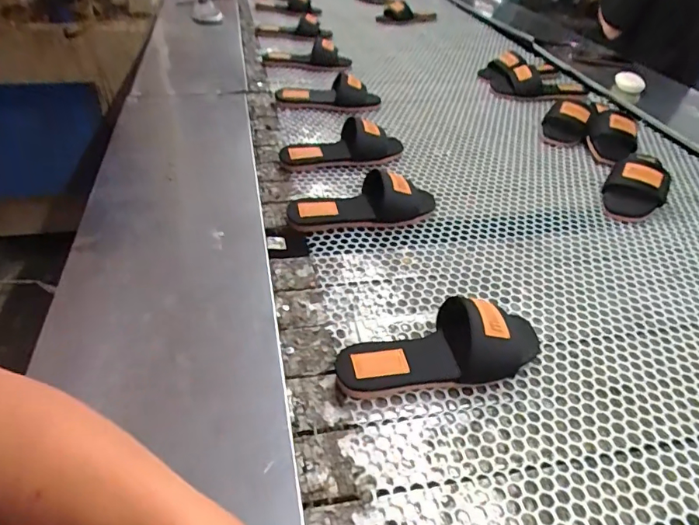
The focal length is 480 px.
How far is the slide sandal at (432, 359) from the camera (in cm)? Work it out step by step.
Opposite edges: (334, 363), (538, 338)
Real span ≈ 21.5 cm
Span in pixels = √((538 - 334)² + (363 - 338)²) = 206 px
Distance from the camera = focal length × real span / span in pixels = 480 × 21.5 / 206 = 50.1 cm
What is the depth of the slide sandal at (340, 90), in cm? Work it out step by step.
Opposite edges: (274, 92), (381, 100)
Real span ≈ 22.9 cm
Span in pixels = √((381 - 274)² + (100 - 92)²) = 107 px
Distance from the camera = focal length × real span / span in pixels = 480 × 22.9 / 107 = 102.7 cm
